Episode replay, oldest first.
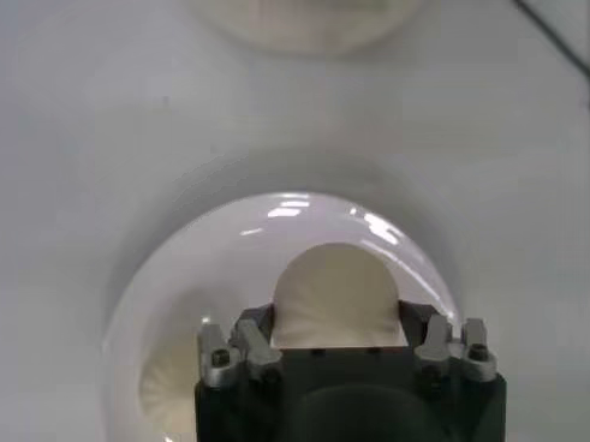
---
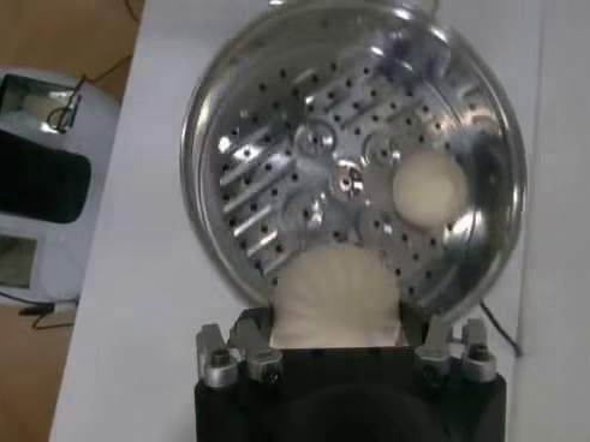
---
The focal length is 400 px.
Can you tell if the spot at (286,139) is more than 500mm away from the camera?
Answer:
no
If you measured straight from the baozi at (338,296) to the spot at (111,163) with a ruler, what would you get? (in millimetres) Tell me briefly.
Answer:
Close to 409mm.
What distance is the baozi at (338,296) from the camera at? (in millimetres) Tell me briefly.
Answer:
Looks like 233mm.
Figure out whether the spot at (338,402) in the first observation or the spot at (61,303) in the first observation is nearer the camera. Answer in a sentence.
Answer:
The spot at (338,402) in the first observation is in front.
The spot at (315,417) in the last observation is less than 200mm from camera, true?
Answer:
yes
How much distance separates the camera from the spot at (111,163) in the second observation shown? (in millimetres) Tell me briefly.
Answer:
Looks like 527mm.
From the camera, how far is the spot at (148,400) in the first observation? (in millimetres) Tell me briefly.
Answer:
Looks like 330mm.
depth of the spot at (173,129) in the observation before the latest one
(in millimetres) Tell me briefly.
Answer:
Roughly 356mm from the viewpoint.
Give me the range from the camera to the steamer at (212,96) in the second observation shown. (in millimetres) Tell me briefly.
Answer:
Depth: 342mm.
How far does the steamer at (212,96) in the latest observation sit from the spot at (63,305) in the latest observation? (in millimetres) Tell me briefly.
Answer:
About 884mm apart.
